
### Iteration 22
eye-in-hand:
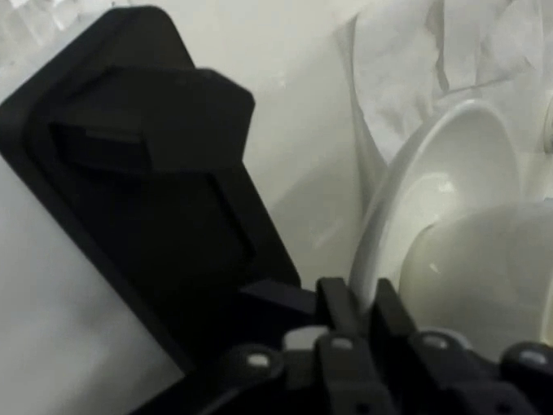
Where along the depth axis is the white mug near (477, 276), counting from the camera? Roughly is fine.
About 18 cm from the camera.

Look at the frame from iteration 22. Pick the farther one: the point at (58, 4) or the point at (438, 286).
the point at (438, 286)

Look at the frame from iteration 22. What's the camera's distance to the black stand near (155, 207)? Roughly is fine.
Approximately 18 cm.


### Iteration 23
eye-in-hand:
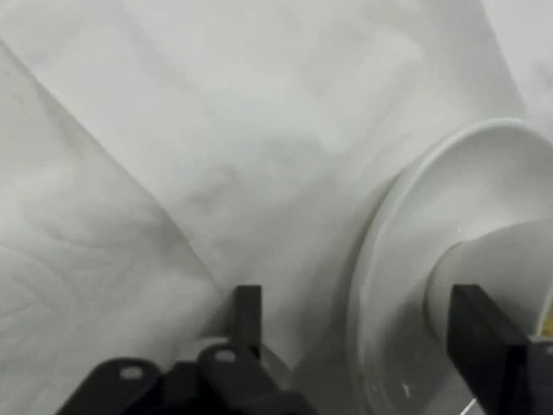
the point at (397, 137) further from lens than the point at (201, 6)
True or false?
True

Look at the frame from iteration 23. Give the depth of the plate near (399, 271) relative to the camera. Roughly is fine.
The camera is 19 cm from the plate near (399, 271).

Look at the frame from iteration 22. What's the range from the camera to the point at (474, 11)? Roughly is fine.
The point at (474, 11) sits about 38 cm away.


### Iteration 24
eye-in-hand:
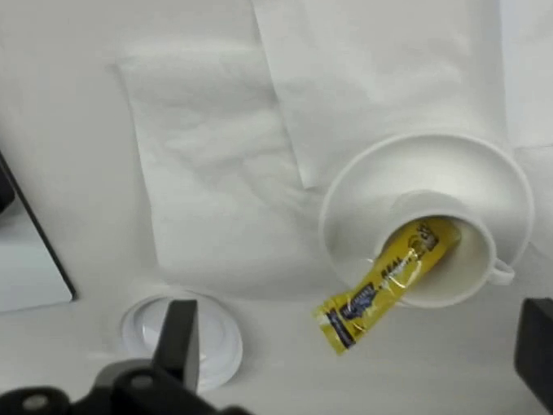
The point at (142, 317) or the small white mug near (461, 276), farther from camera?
The point at (142, 317) is farther.

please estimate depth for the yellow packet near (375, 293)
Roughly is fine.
Looks like 32 cm.

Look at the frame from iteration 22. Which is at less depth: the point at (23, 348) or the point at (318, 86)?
Closer: the point at (23, 348)

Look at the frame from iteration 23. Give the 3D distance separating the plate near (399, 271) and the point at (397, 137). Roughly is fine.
approx 4 cm

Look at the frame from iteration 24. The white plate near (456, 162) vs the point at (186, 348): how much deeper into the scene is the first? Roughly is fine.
About 22 cm.

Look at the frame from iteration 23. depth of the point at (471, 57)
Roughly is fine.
Looks like 20 cm.

